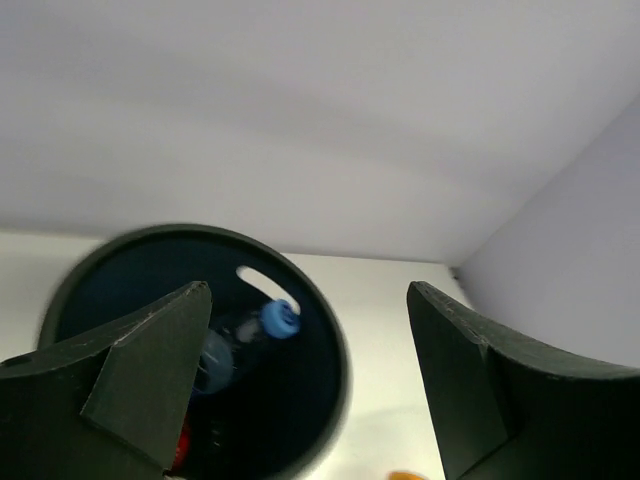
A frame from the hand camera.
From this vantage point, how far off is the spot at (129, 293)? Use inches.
~11.6 inches

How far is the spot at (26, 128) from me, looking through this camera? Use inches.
~16.6 inches

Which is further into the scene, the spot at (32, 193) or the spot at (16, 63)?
The spot at (32, 193)

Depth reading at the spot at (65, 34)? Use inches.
~14.5 inches

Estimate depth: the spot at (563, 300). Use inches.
~29.9 inches

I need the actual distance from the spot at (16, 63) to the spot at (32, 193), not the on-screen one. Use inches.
~6.5 inches

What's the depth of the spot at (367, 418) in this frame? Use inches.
~21.8 inches

